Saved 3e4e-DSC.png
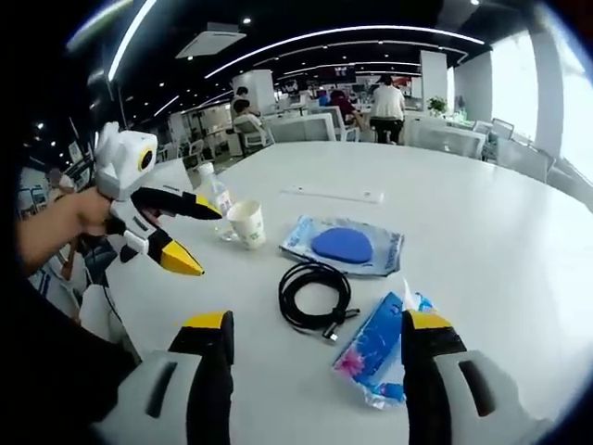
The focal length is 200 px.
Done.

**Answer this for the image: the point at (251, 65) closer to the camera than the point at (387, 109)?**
No

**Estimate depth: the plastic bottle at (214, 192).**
0.37 m

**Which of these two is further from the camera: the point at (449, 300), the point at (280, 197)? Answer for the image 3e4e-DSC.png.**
The point at (280, 197)

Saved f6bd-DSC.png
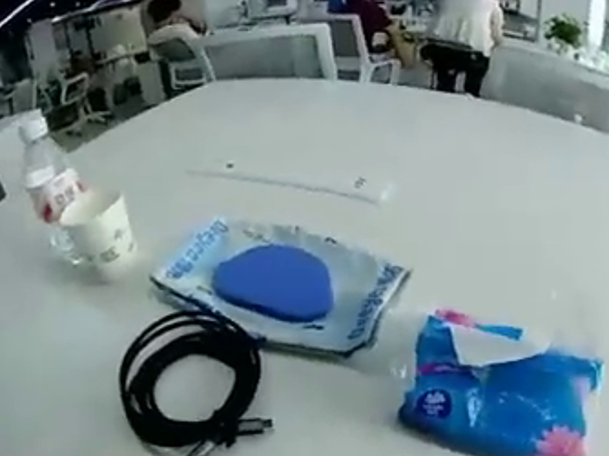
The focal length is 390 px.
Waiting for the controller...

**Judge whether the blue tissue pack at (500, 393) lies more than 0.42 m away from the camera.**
No

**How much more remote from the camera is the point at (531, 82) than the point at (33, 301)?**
0.48 m

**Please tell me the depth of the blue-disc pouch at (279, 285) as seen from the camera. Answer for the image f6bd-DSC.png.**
0.33 m

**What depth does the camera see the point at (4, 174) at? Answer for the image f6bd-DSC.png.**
1.68 m

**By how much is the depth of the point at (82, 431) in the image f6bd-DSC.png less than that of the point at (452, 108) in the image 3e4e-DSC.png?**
2.92 m

